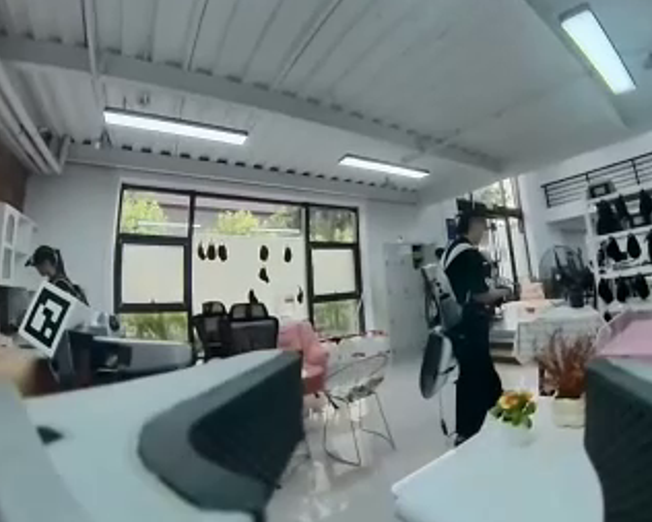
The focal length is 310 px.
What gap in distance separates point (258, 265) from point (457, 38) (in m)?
4.097

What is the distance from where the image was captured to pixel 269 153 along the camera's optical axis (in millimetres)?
4187

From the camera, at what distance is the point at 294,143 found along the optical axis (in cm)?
386.9

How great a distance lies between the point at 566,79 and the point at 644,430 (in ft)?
11.058

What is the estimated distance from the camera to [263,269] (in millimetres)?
5042

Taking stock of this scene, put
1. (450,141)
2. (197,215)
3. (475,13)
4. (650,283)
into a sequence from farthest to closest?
1. (197,215)
2. (450,141)
3. (650,283)
4. (475,13)

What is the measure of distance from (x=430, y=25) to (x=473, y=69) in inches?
26.74

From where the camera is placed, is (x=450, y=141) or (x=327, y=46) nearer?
(x=327, y=46)

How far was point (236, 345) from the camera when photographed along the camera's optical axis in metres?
3.108

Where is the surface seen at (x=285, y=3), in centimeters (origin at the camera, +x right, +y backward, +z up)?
(-39.1, -173.6, 163.8)

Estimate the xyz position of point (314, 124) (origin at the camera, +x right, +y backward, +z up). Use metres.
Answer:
(-0.170, -3.107, 1.365)

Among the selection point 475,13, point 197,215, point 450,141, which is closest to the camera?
point 475,13

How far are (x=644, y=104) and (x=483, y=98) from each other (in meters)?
2.286

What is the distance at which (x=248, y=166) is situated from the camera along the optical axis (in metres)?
4.645

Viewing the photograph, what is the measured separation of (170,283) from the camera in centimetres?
457.4

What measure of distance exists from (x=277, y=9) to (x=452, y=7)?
1197 millimetres

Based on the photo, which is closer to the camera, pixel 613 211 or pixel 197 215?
pixel 613 211

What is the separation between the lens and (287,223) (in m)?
5.200

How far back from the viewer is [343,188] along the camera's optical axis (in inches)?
204.85

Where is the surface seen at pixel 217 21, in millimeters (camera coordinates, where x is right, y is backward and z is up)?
(-890, -1929, 1604)

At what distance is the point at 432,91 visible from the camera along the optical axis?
259.9cm

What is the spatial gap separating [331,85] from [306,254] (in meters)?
3.007

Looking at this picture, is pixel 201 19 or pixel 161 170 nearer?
pixel 201 19
